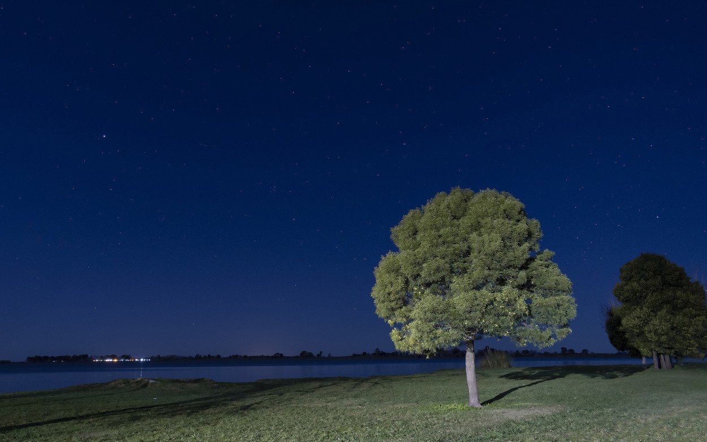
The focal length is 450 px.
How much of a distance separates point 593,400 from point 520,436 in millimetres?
11892

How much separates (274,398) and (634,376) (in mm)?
32562

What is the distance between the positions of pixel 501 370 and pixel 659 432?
39.5 meters

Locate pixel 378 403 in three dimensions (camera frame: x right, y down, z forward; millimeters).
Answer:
(1412, 10219, 25359)

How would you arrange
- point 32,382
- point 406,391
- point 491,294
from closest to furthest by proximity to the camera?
point 491,294 < point 406,391 < point 32,382

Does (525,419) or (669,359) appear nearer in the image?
(525,419)

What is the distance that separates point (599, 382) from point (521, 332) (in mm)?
16844

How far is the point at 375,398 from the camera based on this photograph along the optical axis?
28000 millimetres

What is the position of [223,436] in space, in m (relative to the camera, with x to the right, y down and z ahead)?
(-4.62, 7.63, 16.00)

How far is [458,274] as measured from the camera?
23297mm

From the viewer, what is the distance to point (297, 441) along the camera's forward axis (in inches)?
575

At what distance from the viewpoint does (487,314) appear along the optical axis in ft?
70.1

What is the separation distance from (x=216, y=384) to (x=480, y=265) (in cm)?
2915

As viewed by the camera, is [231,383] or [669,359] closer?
[231,383]

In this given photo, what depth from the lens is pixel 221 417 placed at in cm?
2088

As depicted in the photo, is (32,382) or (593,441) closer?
(593,441)

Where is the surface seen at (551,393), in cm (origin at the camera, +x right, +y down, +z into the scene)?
(1200, 1041, 2736)

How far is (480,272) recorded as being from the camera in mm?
21656

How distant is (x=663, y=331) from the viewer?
44.5 metres

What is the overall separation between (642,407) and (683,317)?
3079 centimetres

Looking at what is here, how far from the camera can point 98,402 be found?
1088 inches

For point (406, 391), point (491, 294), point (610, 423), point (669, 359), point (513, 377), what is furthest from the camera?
point (669, 359)

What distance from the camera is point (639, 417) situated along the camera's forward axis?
17812mm
